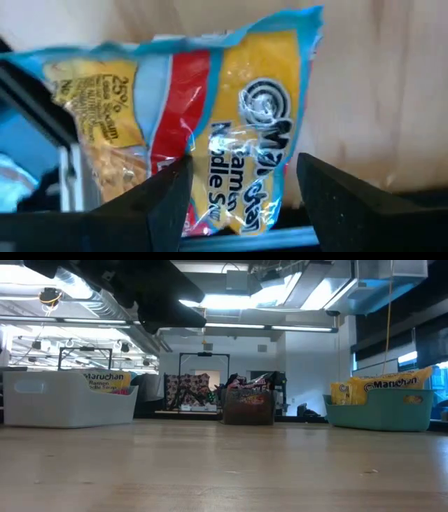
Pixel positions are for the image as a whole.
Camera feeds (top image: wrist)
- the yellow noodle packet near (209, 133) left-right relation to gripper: Left
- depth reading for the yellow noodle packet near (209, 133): 3.5 in
